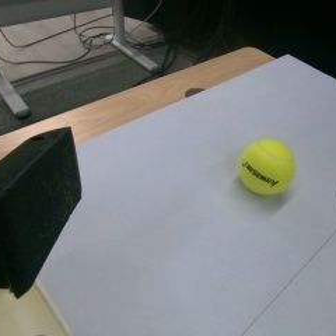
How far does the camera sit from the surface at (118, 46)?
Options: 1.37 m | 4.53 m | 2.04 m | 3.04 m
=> 2.04 m
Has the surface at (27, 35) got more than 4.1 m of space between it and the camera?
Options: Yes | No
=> No
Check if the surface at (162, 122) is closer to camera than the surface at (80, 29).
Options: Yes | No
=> Yes
